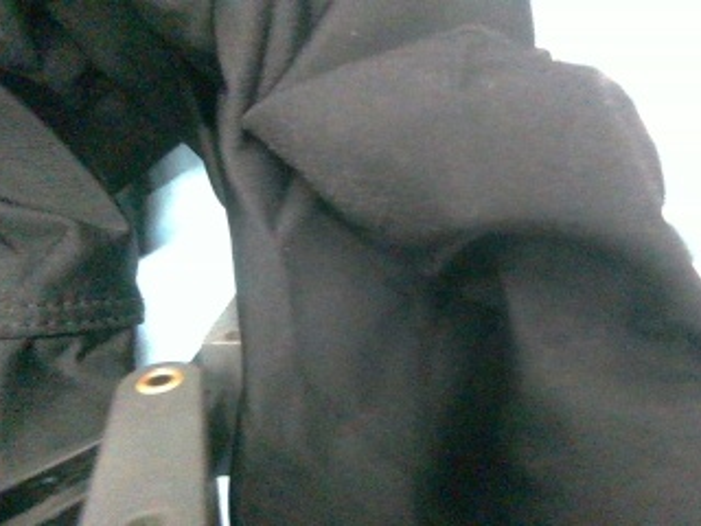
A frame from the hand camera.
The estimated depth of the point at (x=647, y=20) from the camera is 160 mm.
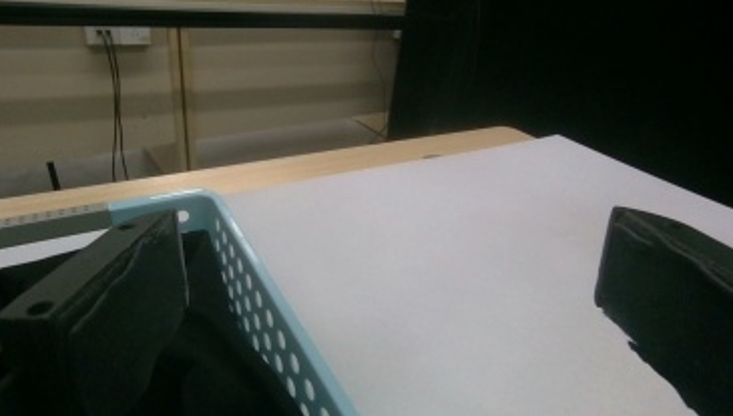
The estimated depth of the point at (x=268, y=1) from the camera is 1189 mm.
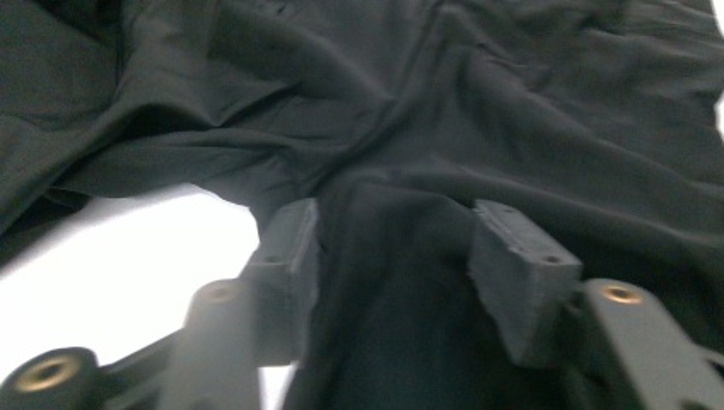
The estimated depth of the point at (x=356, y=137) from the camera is 162 mm.
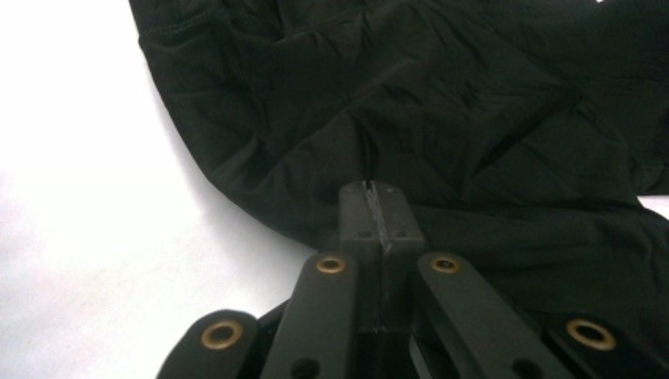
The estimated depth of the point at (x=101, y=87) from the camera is 161 mm.
